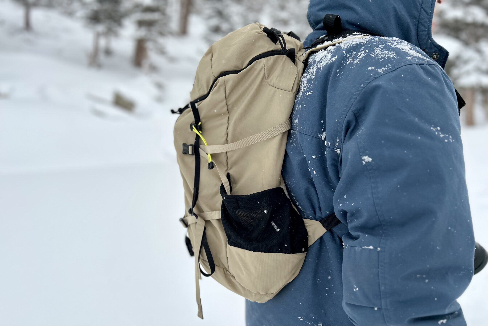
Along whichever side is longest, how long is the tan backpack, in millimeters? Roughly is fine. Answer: Approximately 487 mm
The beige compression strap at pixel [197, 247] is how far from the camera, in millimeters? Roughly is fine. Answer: Approximately 911 mm
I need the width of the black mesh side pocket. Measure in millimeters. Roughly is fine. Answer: Approximately 160 mm
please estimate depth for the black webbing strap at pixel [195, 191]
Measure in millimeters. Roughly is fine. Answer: Approximately 899 mm
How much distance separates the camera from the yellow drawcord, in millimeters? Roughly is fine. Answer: Approximately 858 mm
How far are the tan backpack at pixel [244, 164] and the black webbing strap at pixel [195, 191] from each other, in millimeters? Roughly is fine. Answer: Approximately 135 mm
